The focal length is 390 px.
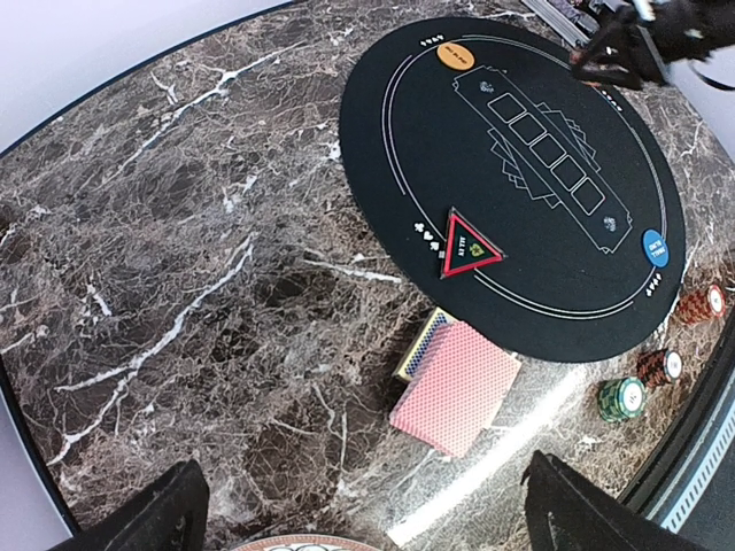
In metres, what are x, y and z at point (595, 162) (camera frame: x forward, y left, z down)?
(0.417, -0.297, -0.143)

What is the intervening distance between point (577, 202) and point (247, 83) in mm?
390

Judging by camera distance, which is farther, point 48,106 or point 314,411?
point 48,106

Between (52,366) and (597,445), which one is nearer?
(52,366)

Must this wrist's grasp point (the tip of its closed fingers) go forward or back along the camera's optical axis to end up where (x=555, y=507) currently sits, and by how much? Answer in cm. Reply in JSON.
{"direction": "back", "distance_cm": 1.9}

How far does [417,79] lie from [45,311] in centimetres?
46.4

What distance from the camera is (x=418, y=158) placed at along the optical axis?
0.379m

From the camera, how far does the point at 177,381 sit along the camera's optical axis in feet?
0.958

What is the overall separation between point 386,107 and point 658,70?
0.911 feet

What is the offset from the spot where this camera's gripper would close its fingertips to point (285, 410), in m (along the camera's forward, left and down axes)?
(0.205, 0.060, 0.052)

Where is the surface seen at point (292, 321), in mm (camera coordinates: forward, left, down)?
(319, 53, 37)

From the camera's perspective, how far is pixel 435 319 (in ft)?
1.032

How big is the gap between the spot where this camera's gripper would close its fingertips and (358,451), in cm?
22.0

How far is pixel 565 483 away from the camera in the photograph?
2.82 inches

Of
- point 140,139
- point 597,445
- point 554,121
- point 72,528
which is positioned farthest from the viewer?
point 554,121

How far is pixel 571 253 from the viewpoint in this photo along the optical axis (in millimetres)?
371

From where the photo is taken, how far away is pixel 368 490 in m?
0.286

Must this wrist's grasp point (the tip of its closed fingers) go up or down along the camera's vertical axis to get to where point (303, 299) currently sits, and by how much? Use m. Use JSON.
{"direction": "up", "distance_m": 0.036}

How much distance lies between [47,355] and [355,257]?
0.302m

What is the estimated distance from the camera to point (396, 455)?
297 mm

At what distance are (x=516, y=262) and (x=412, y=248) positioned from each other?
104 mm

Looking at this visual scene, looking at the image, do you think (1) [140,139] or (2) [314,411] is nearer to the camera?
(2) [314,411]

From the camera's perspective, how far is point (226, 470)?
10.90 inches

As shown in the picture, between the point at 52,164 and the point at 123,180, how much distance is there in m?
0.107

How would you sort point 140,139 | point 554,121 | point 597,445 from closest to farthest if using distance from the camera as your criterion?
1. point 597,445
2. point 140,139
3. point 554,121

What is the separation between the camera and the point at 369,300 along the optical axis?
0.332m

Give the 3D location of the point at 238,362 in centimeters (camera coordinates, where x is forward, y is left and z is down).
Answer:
(30.4, 9.6, 6.9)
